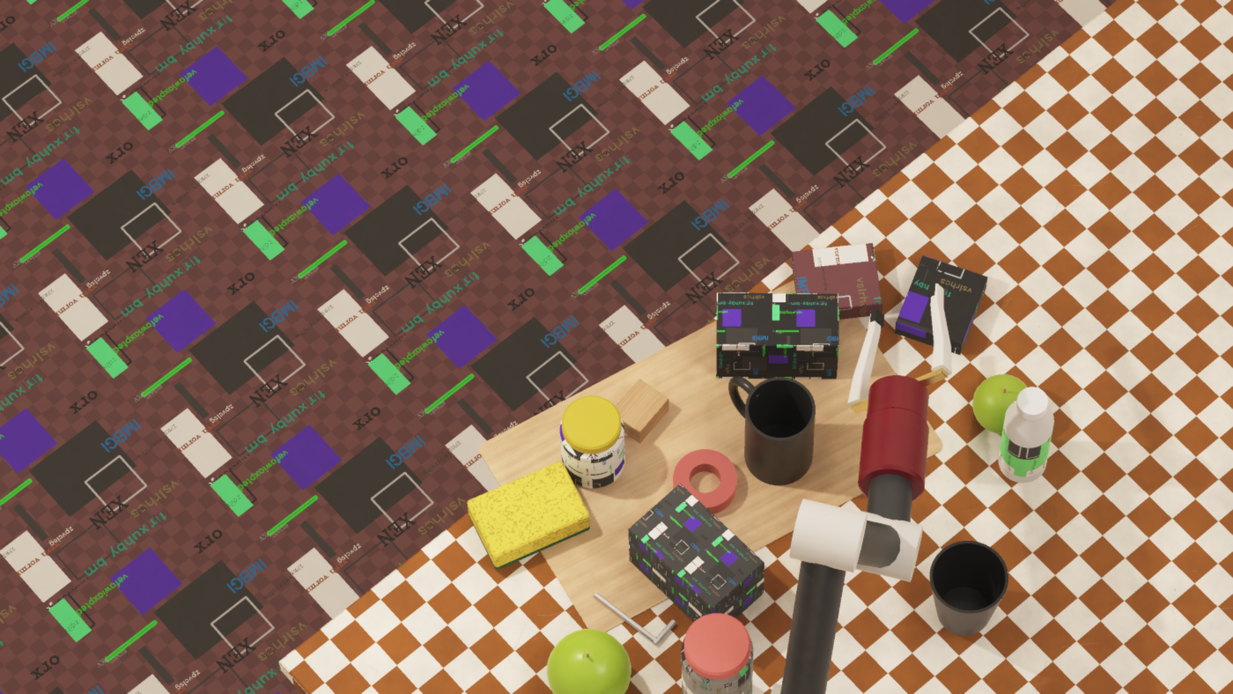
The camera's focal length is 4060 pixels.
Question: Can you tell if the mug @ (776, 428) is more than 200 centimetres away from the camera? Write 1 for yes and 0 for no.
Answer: 1

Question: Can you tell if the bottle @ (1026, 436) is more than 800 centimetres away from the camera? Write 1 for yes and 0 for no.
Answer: 0

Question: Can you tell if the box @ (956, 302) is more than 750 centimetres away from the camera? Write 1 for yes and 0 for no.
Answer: 0

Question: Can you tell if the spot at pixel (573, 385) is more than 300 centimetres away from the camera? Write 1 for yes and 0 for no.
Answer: 1

